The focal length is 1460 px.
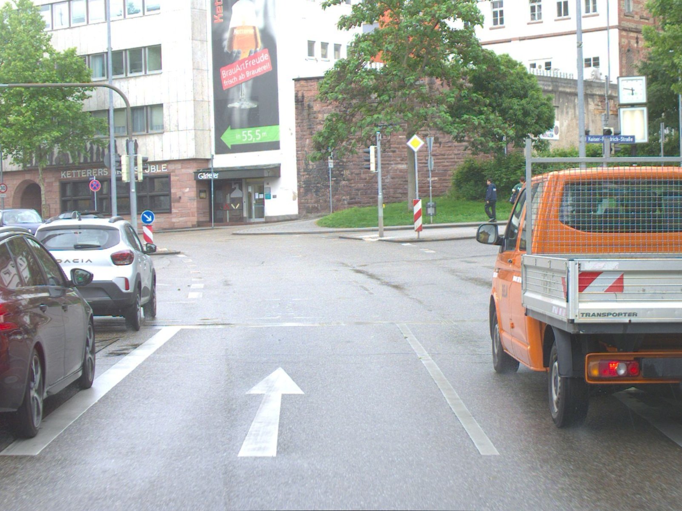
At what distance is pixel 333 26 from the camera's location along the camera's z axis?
258ft

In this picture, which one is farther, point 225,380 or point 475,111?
point 475,111

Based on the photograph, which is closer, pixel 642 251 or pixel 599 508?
pixel 599 508

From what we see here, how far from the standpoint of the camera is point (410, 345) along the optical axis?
1682 cm

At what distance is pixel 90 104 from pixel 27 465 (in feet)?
237

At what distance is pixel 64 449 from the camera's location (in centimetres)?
962

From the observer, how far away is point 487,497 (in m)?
8.22

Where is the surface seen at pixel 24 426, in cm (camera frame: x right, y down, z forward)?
(-203, 109, 940)

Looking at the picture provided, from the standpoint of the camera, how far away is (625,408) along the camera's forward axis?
31.6 ft

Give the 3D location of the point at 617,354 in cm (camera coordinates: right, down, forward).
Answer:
(181, 64, 954)

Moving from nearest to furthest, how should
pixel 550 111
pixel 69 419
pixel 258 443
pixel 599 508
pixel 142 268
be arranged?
1. pixel 599 508
2. pixel 258 443
3. pixel 69 419
4. pixel 142 268
5. pixel 550 111

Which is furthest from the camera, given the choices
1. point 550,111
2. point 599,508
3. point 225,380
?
point 550,111

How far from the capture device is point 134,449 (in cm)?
981

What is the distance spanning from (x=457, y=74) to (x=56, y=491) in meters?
59.0

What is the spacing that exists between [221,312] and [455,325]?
433 cm

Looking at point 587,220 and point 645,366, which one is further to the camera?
point 587,220

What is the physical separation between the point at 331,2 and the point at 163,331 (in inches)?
2424

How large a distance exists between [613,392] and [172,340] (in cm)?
911

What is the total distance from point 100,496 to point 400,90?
5665 centimetres

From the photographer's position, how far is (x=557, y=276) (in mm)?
11024

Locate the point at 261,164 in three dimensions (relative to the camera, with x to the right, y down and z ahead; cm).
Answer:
(-432, -492, 7949)

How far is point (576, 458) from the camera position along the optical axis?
31.1 ft

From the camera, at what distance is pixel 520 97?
211 feet
